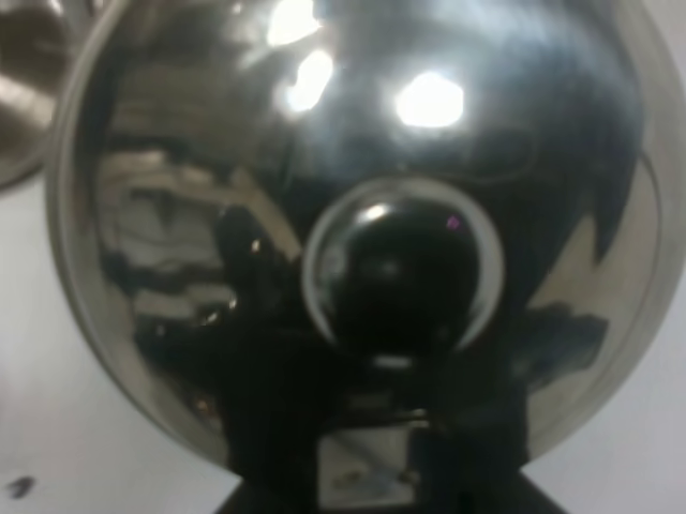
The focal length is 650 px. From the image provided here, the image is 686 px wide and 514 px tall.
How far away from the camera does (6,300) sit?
234 mm

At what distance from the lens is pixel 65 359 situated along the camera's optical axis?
0.253m

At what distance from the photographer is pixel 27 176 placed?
22.7 cm

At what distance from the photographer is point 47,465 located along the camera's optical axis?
261mm

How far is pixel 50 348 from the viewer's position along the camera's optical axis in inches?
9.77

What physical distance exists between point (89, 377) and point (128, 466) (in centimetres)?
5.1

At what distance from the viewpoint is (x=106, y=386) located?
0.269 metres

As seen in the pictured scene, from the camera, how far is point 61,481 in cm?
26.7

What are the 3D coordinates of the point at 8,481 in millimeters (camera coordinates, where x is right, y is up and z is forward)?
(-129, -85, 252)

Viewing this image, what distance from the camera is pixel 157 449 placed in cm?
29.6

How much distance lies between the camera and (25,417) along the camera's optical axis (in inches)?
9.79

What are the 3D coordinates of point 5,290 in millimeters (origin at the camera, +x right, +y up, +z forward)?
(-120, -11, 233)

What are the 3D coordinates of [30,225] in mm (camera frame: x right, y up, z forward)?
(-110, 12, 230)
